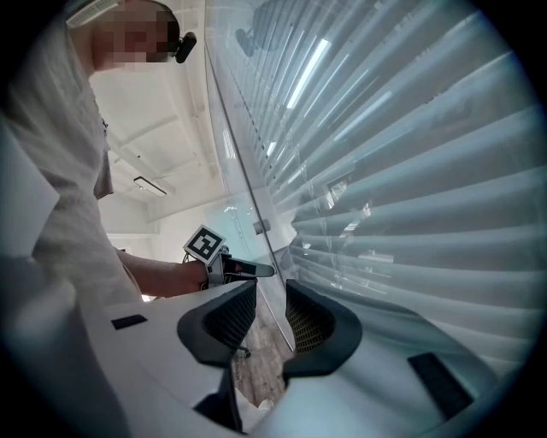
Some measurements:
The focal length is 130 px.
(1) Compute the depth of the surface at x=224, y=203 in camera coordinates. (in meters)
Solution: 4.600 m
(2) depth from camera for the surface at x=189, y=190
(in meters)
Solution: 4.335 m
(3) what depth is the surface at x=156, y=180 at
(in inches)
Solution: 119.6 in
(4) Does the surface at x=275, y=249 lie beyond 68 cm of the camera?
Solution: no
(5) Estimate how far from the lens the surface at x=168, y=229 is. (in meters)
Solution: 3.905 m
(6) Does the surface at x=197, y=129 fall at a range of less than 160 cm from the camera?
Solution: no
